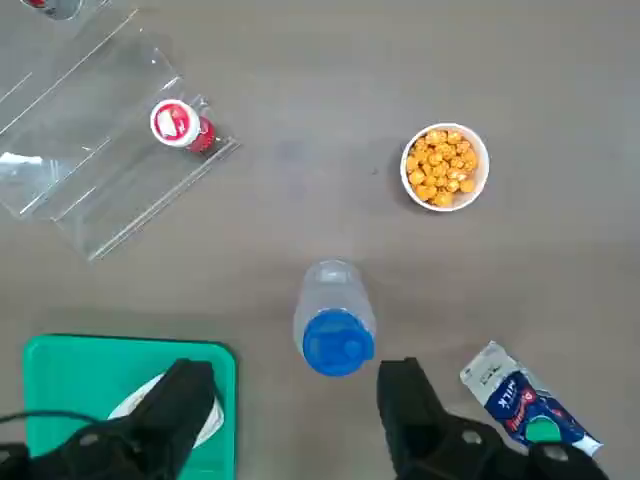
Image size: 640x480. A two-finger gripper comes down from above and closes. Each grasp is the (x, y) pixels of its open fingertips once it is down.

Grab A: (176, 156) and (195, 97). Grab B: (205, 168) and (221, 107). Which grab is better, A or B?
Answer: A

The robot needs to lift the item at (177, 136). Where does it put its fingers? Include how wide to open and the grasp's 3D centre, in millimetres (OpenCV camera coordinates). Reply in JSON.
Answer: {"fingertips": [[173, 153], [193, 99]], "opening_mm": 74, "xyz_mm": [-179, -151, 494]}

